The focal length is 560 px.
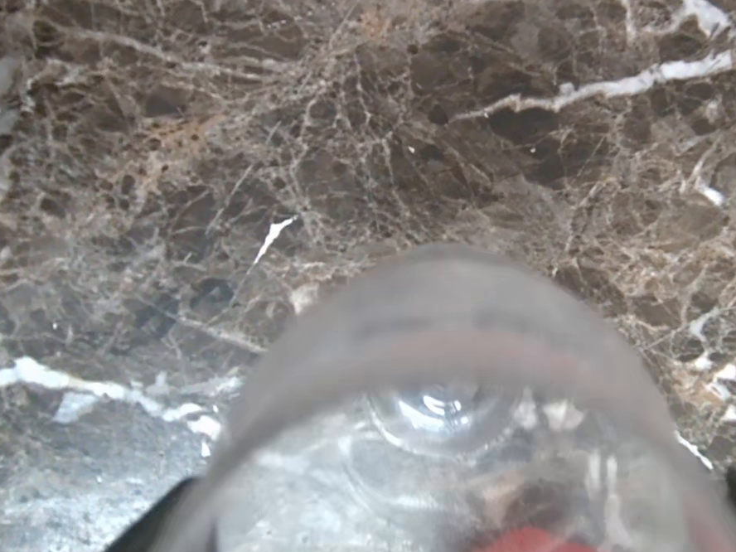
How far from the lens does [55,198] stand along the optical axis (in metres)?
0.187

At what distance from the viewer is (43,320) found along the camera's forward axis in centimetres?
19.4

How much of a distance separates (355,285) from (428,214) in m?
0.031

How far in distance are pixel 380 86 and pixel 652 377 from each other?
12.7 cm

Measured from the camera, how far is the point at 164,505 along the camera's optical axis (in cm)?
9.7

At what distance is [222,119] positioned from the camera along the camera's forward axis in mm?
177

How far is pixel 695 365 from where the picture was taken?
0.581 ft

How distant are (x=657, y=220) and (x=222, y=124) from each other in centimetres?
14.2

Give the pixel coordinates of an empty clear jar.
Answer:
[449, 471]

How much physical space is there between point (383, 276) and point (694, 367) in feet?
0.357

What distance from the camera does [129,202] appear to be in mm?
185

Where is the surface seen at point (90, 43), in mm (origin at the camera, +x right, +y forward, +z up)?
(-81, 177, 66)

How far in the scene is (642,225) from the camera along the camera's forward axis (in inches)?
6.70

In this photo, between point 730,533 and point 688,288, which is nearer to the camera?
point 730,533

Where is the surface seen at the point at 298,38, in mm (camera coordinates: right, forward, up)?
(-21, 170, 69)

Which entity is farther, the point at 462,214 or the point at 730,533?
the point at 462,214

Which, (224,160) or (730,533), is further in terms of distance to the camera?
(224,160)

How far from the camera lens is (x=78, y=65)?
0.179 metres
